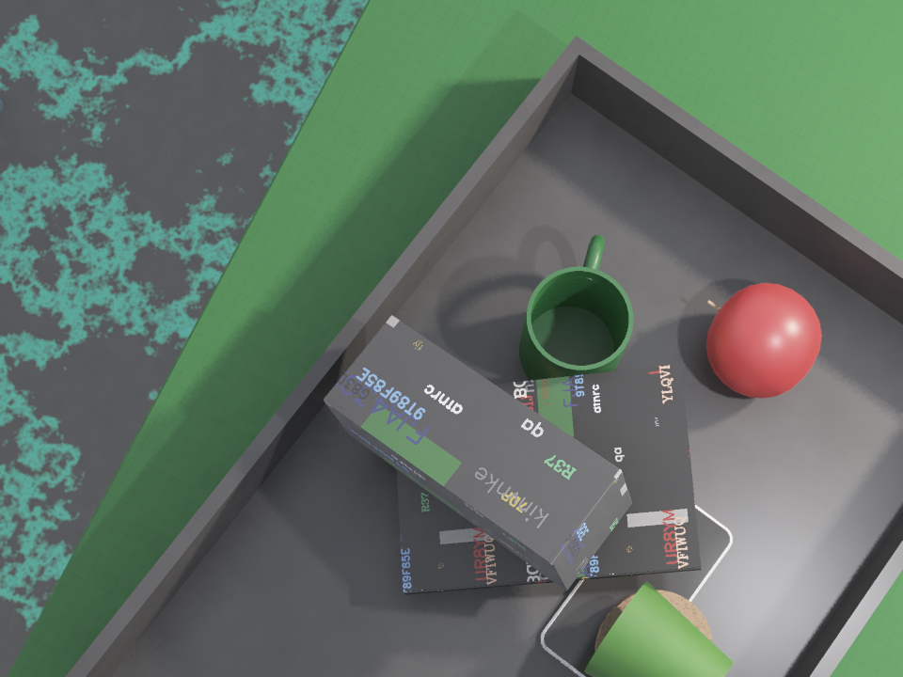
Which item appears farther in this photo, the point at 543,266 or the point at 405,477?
the point at 543,266

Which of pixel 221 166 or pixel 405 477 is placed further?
pixel 221 166

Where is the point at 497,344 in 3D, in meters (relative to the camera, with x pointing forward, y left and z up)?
(1.197, -0.034, -0.004)

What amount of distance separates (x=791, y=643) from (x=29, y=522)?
3.781ft

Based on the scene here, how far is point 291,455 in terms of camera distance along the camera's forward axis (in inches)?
46.26

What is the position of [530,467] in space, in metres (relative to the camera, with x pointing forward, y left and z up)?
(1.022, -0.049, -0.081)

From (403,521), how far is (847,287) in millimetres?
379

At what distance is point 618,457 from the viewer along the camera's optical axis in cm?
108.8

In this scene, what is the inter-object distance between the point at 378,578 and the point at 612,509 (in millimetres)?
202

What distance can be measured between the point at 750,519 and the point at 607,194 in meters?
0.264

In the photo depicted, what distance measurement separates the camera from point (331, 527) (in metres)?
1.163

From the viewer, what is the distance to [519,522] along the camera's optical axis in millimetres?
1009

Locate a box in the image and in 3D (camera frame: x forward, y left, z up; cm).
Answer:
(481, 451), at (103.2, -1.9, -7.2)

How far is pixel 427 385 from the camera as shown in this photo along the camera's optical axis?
1057 millimetres

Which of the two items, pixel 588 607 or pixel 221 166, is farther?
pixel 221 166

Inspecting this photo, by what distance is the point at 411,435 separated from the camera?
3.431 ft

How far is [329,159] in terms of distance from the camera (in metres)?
1.234

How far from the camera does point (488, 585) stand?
109.0cm
